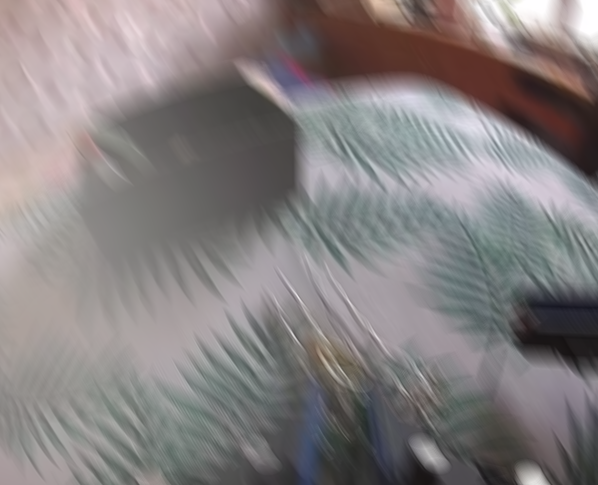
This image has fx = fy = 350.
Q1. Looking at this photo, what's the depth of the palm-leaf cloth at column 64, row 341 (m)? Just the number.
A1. 0.155

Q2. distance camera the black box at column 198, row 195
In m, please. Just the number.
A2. 0.183

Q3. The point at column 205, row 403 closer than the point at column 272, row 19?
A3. yes

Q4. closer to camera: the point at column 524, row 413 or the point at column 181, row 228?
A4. point at column 524, row 413

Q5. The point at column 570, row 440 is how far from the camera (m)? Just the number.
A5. 0.102

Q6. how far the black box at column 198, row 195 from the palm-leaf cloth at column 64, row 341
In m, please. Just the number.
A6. 0.111

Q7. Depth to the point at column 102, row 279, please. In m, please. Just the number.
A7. 0.185

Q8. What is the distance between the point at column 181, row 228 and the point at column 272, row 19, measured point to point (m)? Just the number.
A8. 2.188

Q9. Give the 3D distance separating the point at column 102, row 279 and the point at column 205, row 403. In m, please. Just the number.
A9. 0.107

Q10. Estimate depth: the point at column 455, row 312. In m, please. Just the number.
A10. 0.158

